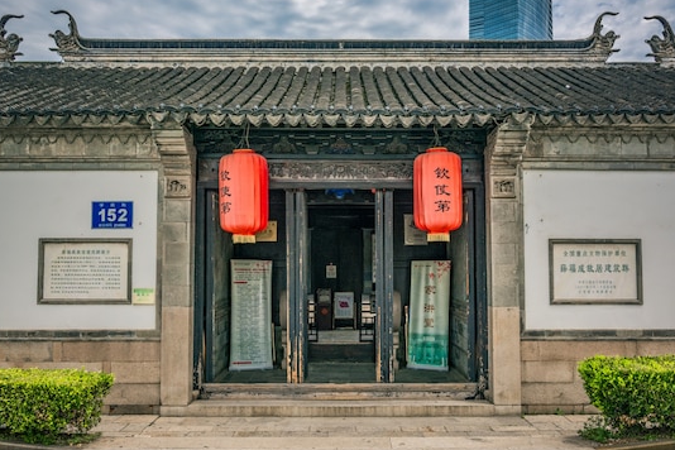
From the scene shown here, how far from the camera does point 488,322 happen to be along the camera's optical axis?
9.04 m

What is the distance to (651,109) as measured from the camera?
8.24m

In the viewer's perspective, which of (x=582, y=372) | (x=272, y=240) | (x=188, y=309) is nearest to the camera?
(x=582, y=372)

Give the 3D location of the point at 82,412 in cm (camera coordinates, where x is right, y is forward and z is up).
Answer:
(-331, 717, -244)

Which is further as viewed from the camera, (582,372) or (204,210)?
(204,210)

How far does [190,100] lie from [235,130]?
0.89 meters

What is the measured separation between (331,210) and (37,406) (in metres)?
8.58

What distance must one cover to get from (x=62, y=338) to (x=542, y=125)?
8437mm

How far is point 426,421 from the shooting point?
841cm

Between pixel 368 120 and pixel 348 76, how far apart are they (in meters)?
4.36

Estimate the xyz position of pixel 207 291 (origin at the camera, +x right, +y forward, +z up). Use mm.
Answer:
(-2200, 9337, -1127)

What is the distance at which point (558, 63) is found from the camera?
44.7 feet

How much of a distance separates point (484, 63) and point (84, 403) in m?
11.5

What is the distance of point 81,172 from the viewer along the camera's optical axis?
354 inches

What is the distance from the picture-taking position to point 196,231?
9.26 meters

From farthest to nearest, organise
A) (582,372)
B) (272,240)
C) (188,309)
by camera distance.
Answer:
(272,240) → (188,309) → (582,372)

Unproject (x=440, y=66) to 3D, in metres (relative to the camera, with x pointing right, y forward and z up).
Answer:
(2.47, 13.09, 3.80)

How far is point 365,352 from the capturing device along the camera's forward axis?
12966mm

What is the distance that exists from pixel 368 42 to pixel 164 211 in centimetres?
778

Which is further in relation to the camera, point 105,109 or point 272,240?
point 272,240

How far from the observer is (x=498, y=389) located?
873cm

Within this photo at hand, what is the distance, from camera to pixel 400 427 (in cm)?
811

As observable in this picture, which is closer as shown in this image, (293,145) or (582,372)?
(582,372)
